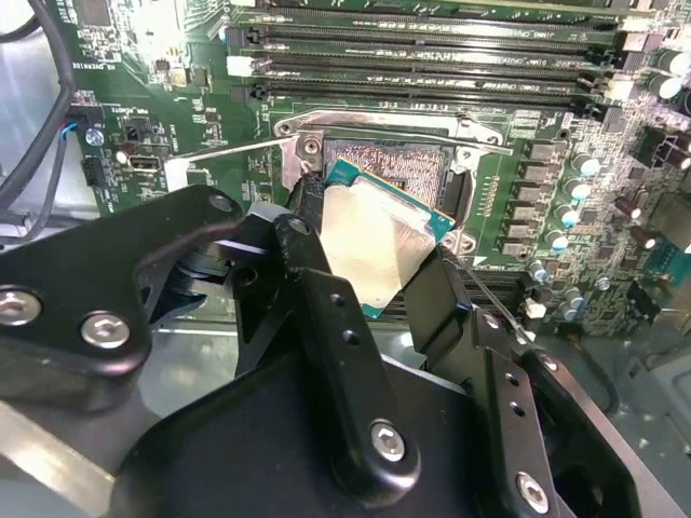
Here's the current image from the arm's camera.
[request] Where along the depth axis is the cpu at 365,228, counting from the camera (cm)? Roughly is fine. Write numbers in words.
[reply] fourteen centimetres
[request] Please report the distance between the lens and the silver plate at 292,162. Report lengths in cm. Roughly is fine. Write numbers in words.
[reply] nineteen centimetres
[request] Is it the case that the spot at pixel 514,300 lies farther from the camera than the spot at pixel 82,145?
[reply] yes
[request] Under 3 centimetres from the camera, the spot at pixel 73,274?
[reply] no
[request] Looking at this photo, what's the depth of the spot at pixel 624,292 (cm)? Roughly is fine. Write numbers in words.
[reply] twenty-four centimetres
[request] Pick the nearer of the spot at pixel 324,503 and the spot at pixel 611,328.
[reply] the spot at pixel 324,503
